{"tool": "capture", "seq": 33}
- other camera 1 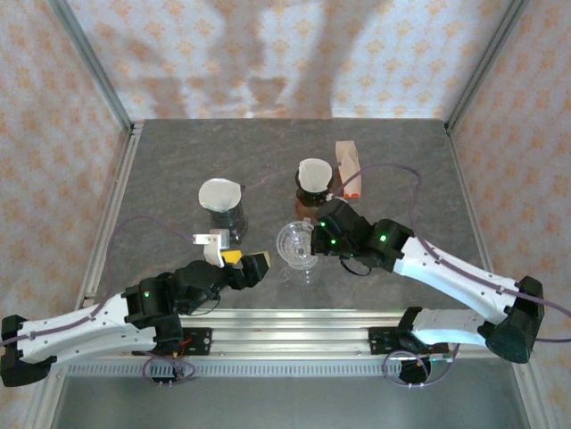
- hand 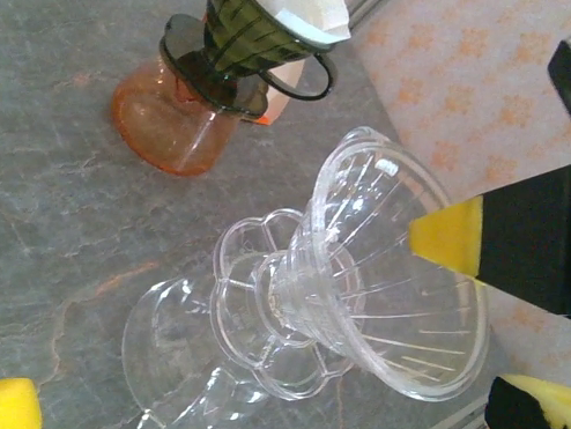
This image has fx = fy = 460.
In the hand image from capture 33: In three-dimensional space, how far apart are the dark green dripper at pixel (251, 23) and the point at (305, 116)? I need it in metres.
0.329m.

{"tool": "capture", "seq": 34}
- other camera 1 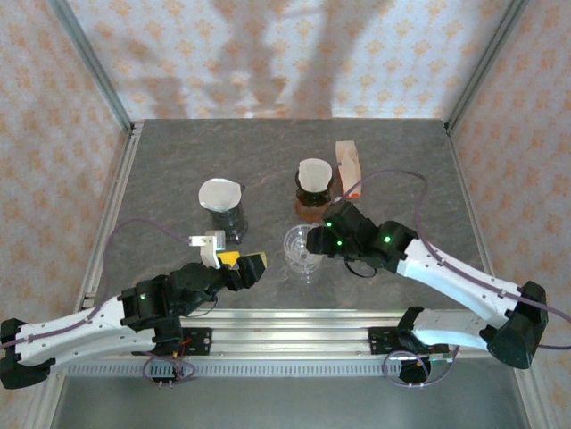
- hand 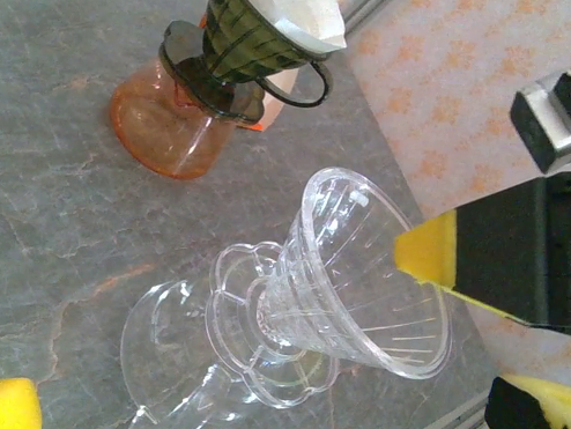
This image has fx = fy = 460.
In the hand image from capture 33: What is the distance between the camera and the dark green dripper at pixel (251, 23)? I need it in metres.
0.277m.

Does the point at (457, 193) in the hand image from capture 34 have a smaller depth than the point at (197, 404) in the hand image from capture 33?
Nope.

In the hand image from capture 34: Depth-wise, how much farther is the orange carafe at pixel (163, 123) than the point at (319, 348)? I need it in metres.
0.132m.

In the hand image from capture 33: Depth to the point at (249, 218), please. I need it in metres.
0.413m.

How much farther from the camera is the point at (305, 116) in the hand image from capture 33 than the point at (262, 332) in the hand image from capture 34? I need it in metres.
0.364m.

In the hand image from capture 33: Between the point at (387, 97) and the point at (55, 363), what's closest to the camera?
The point at (55, 363).

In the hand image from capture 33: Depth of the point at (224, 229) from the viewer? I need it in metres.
0.398m.

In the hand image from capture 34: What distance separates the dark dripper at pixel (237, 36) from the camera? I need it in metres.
0.293m.

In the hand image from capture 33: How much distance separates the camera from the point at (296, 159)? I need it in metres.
0.535m.

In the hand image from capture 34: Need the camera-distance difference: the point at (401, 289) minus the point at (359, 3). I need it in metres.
-0.650m.

